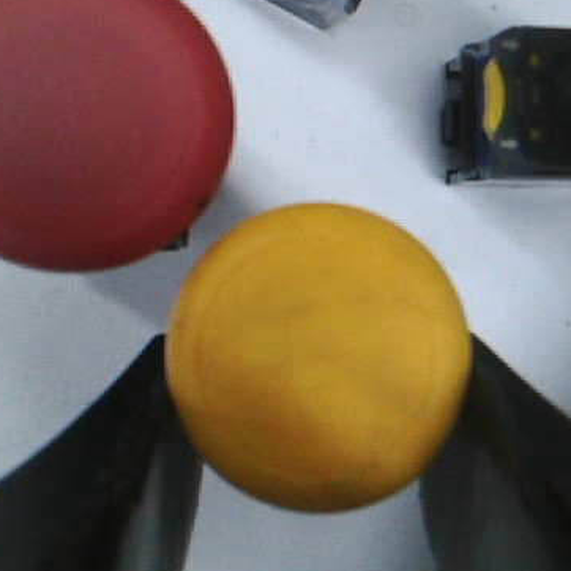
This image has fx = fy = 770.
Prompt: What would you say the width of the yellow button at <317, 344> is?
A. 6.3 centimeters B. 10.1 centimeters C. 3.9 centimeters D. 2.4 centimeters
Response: C

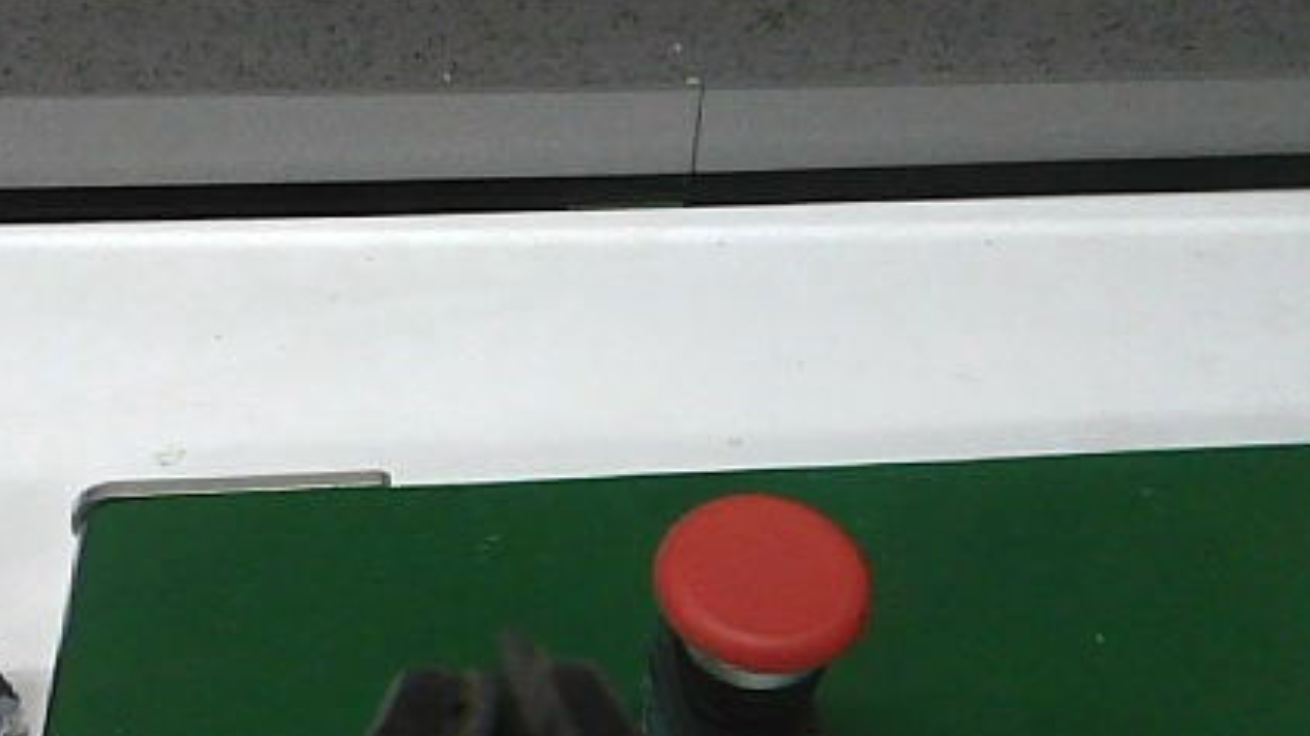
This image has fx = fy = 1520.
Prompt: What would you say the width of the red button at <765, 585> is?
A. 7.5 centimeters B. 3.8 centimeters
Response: B

